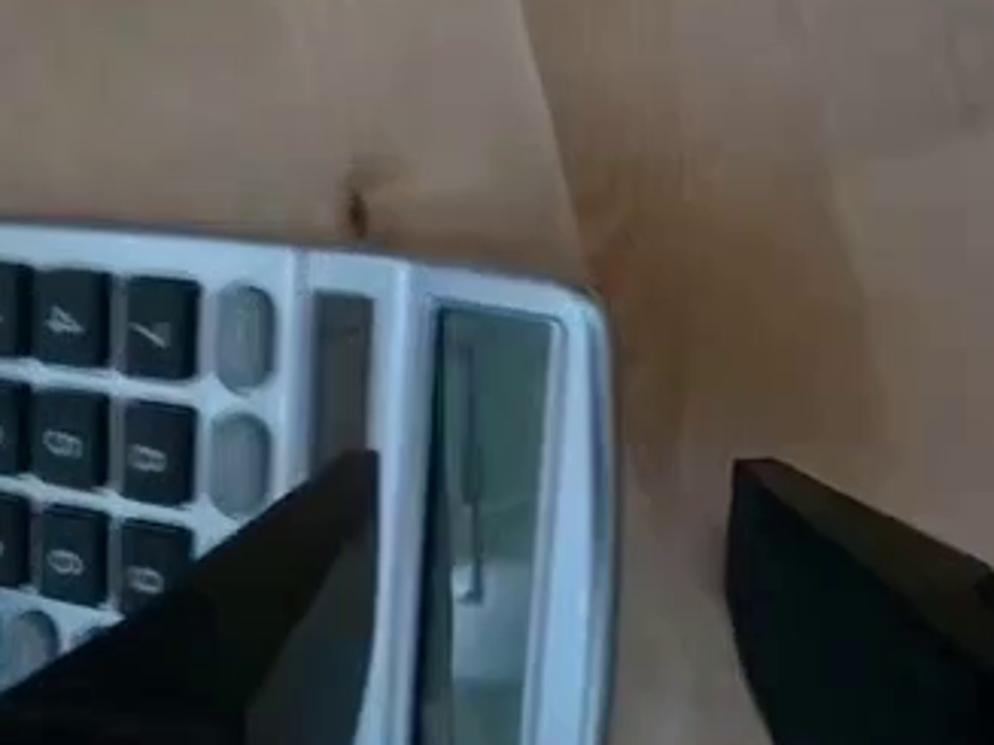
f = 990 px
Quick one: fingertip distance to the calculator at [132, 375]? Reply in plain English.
About 92 mm from the calculator at [132, 375].
